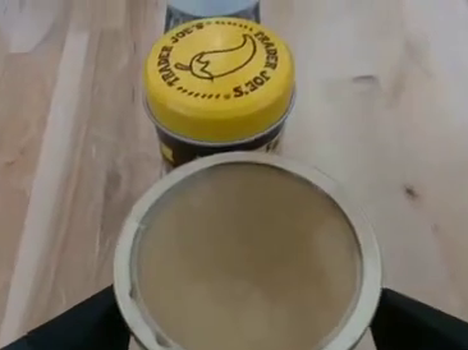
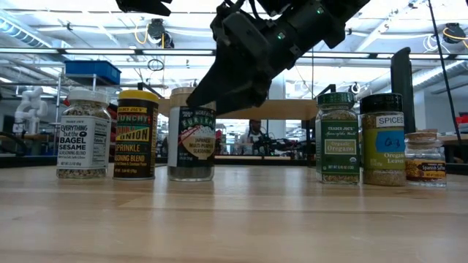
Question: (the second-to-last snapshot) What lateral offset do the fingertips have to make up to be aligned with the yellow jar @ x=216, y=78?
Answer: Left by 1.0 centimeters

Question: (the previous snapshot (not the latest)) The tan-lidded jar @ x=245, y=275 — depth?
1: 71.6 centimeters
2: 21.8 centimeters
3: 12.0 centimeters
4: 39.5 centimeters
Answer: 3

